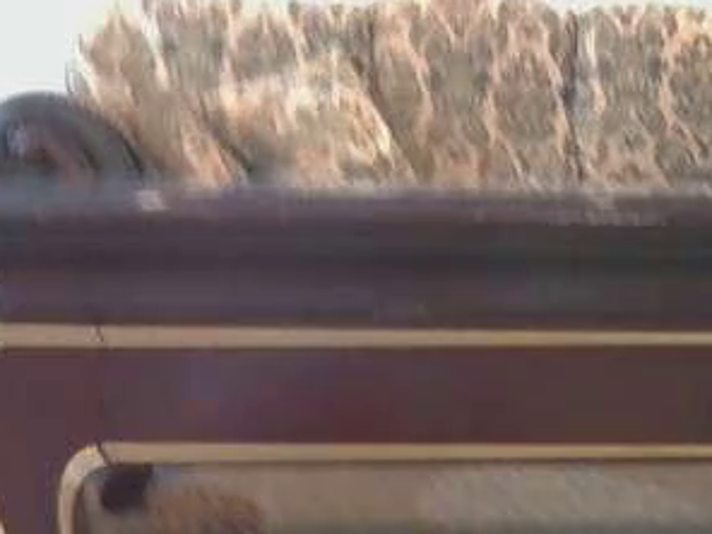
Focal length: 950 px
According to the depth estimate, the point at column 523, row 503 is 1.56 metres from the camera.
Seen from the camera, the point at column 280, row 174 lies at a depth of 2.10 metres.
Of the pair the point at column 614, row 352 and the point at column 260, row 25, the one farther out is the point at column 260, row 25.
